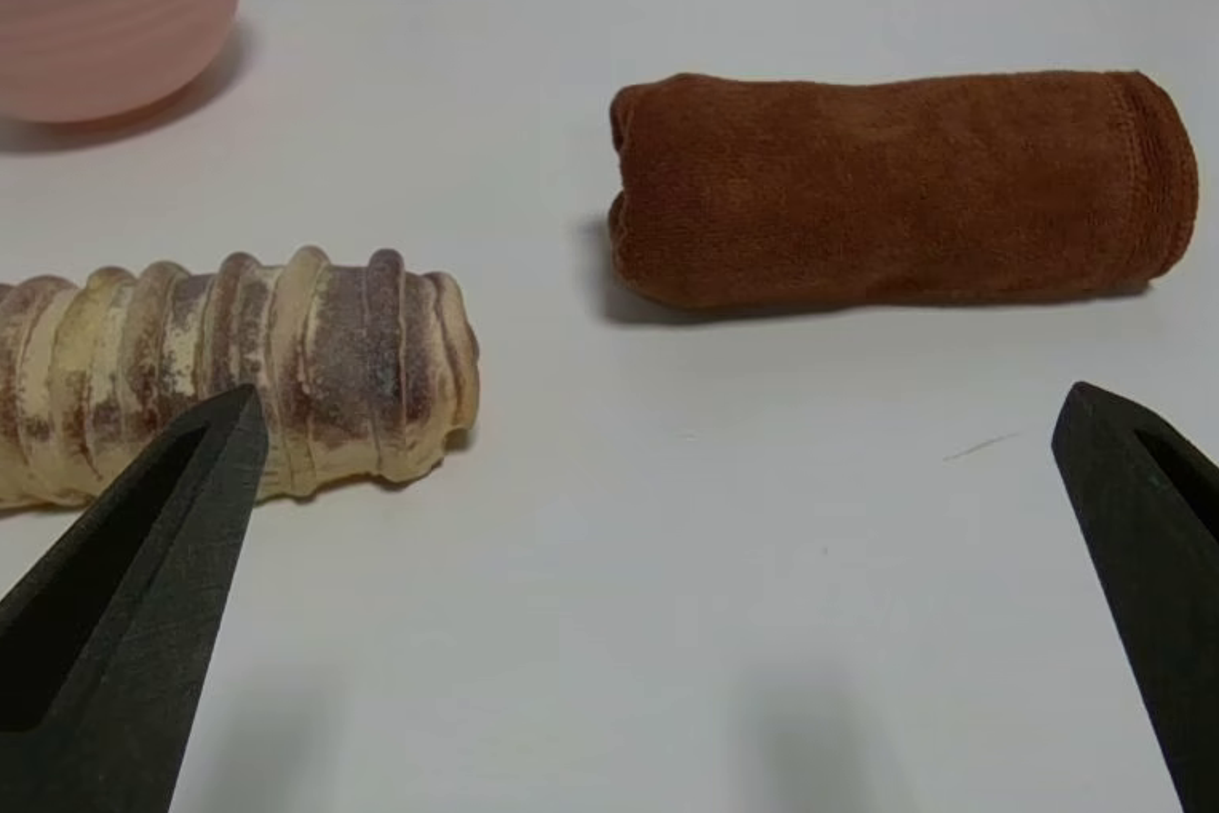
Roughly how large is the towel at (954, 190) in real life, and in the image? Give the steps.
Real size ≈ 15.2 cm
Edge pixels: (620, 192), (1195, 190)
Size in the image = √((1195 − 620)² + (192 − 190)²) = 575 px
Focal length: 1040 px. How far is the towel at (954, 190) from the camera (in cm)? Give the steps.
Distance from the camera = focal length × real size / size in the image = 1040 × 15.2 / 575 = 27.5 cm
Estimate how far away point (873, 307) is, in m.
0.304
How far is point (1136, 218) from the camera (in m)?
0.274
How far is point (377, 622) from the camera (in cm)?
23.3
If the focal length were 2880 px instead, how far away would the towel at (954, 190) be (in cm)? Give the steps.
Distance from the camera = focal length × real size / size in the image = 2880 × 15.2 / 575 = 76.1 cm
